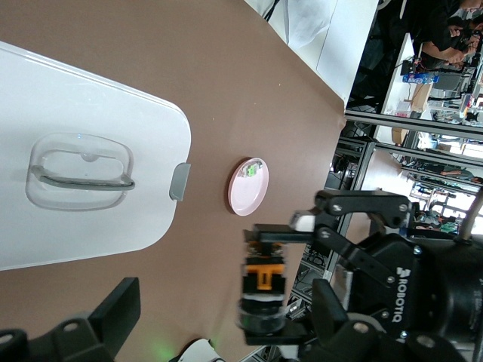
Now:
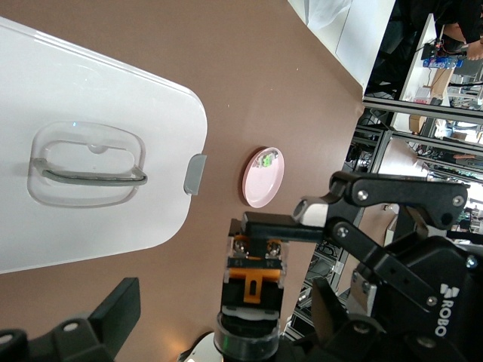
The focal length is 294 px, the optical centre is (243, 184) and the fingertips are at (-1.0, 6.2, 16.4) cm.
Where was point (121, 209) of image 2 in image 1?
[111, 212]
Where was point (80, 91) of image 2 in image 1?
[74, 106]
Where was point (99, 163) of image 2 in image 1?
[91, 170]
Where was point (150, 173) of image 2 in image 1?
[138, 179]
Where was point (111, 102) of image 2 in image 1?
[102, 115]
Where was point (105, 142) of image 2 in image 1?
[96, 151]
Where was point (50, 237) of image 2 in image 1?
[46, 238]
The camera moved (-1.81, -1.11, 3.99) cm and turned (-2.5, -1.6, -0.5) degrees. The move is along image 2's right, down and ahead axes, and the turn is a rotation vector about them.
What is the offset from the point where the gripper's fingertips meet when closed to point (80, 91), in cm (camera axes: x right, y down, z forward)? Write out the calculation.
Match in image 1: (74, 106)
Lens distortion: small
Without the rotation = (74, 106) rotated by (2.5, 1.6, 0.5) degrees = (83, 92)
Shift in x = 83 - 80 = 3 px, too small to triangulate
Estimated depth ≈ 29.4 cm
Right of the camera ≈ -16.6 cm
Down from the camera ≈ -9.4 cm
Offset = (right, down, depth) - fingertips = (-16.6, -9.4, 29.4) - (-1.0, 6.2, 16.4) = (-15.6, -15.6, 13.0) cm
Between the fingers? no
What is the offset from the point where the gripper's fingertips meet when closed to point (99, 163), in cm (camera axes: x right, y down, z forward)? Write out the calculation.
Match in image 1: (91, 170)
Lens distortion: small
Without the rotation = (91, 170) rotated by (2.5, 1.6, 0.5) degrees = (101, 156)
Shift in y = 156 - 163 = -7 px, too small to triangulate
Estimated depth ≈ 33.3 cm
Right of the camera ≈ -16.6 cm
Down from the camera ≈ -2.4 cm
Offset = (right, down, depth) - fingertips = (-16.6, -2.4, 33.3) - (-1.0, 6.2, 16.4) = (-15.6, -8.6, 16.9) cm
Between the fingers? no
